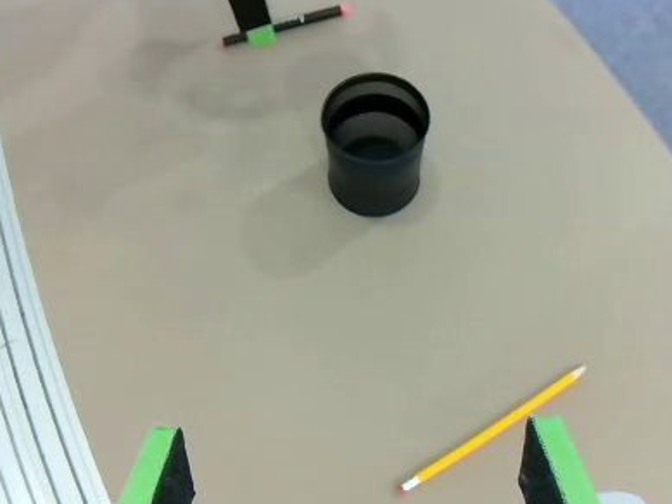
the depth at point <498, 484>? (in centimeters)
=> 45.8cm.
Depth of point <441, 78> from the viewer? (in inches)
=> 23.4in.
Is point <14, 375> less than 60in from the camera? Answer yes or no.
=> Yes.
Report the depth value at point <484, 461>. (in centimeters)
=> 46.5cm.
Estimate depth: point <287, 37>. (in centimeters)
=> 62.2cm.
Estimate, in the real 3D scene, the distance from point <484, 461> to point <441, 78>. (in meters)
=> 0.360m.
